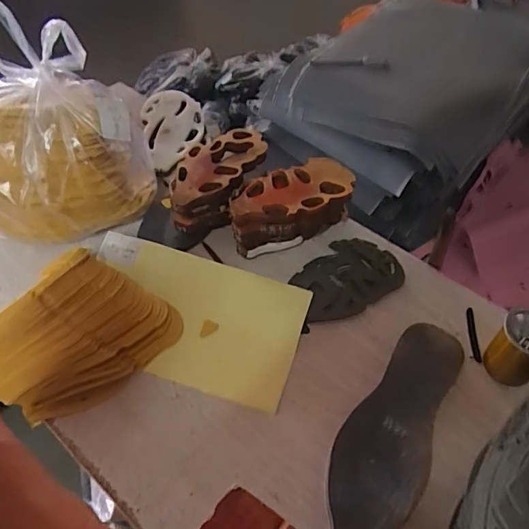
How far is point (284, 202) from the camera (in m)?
0.77
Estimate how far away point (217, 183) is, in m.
0.81
